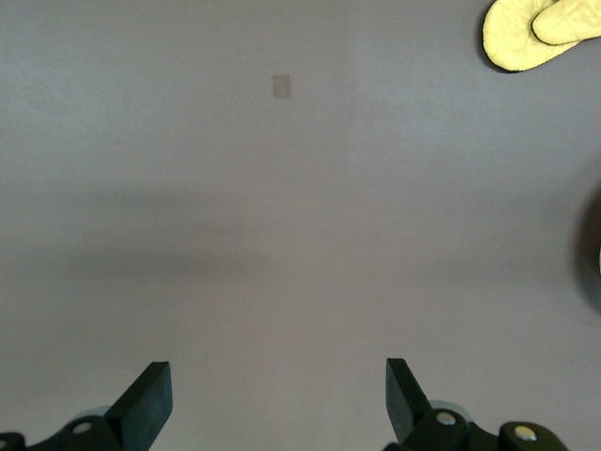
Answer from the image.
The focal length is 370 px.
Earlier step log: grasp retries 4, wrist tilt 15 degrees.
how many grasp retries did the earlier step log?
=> It logged 4 grasp retries.
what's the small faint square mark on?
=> It's on the plain grey surface.
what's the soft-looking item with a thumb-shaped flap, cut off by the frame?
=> It looks like a yellow mitt.
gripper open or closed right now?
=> Wide open.
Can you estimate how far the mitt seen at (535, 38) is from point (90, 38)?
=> approx 56.8cm
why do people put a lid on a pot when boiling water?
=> A lid traps heat so the water boils faster.
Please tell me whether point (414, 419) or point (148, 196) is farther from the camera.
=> Point (148, 196) is farther.
